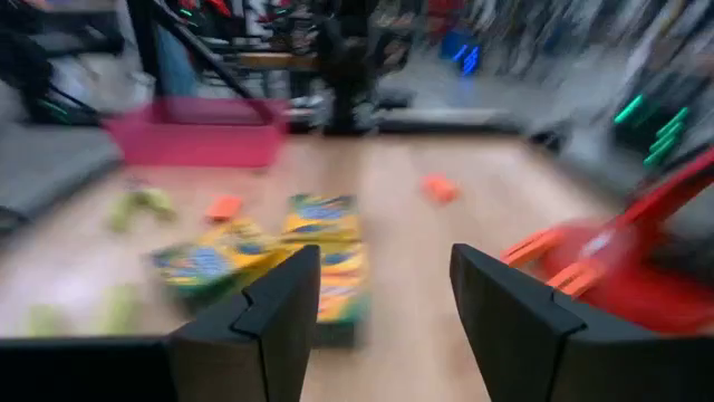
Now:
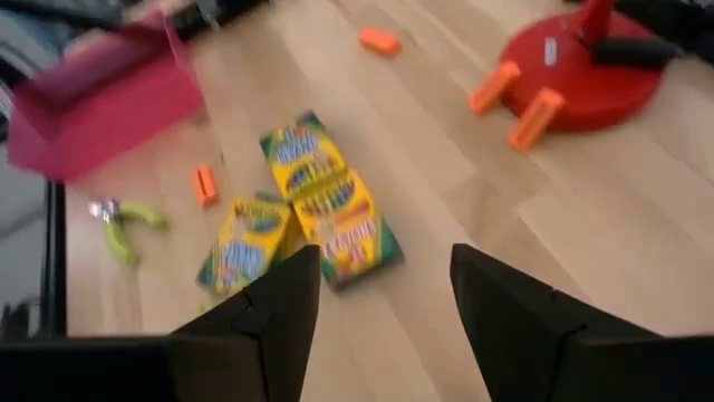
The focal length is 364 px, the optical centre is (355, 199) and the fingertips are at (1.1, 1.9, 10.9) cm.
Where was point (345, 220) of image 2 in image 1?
[326, 275]
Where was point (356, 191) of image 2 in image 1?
[354, 260]
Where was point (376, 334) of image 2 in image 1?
out of view
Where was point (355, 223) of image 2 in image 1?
[335, 282]
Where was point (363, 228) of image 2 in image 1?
[341, 289]
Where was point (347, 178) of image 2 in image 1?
[354, 248]
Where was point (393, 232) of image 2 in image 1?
[370, 311]
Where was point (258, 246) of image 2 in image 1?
[230, 258]
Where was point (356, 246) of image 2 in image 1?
[325, 298]
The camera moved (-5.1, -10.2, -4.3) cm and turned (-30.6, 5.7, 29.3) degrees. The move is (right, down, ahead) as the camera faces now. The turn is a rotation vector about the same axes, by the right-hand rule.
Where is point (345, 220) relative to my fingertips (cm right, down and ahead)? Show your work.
Match in image 1: (326, 275)
Lens distortion: small
Corrected for the turn = (326, 275) rotated by (30.6, -5.7, -29.3) degrees = (280, 98)
Parallax in y = 98 − 220 = -122 px
Pixels from centre = 98 − 199 = -101 px
Depth = (focal length × move down − pixels from centre × move ahead) ÷ parallax = (364 × (-10.2) − (-101) × (-4.3)) ÷ (-122) = (-3712.8 − 434.3) ÷ (-122) = -4147.1 ÷ (-122) = 34.0 cm
Right of the camera = (x − centre x) × depth ÷ focal length = (345 − 355) × 34.0 ÷ 364 = -0.9 cm
Down from the camera = (y − centre y) × depth ÷ focal length = (220 − 199) × 34.0 ÷ 364 = 2.0 cm
From the fingertips = (right, down, depth) − fingertips = (-0.9, 2.0, 34.0) − (1.1, 1.9, 10.9) = (-2.0, 0.1, 23.1) cm
If I closed now, would that point be between the fingertips? no
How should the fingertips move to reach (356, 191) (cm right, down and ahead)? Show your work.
Match in image 1: (354, 260)
Lens distortion: small
Corrected for the turn = (354, 260) rotated by (30.6, -5.7, -29.3) degrees = (297, 69)
Parallax in y = 69 − 191 = -122 px
Pixels from centre = 69 − 199 = -130 px
Depth = (focal length × move down − pixels from centre × move ahead) ÷ parallax = (364 × (-10.2) − (-130) × (-4.3)) ÷ (-122) = (-3712.8 − 559) ÷ (-122) = -4271.8 ÷ (-122) = 35.0 cm
Right of the camera = (x − centre x) × depth ÷ focal length = (356 − 355) × 35.0 ÷ 364 = 0.1 cm
Down from the camera = (y − centre y) × depth ÷ focal length = (191 − 199) × 35.0 ÷ 364 = -0.8 cm
From the fingertips = (right, down, depth) − fingertips = (0.1, -0.8, 35.0) − (1.1, 1.9, 10.9) = (-1.0, -2.7, 24.1) cm
If I closed now, would that point be between the fingertips? no
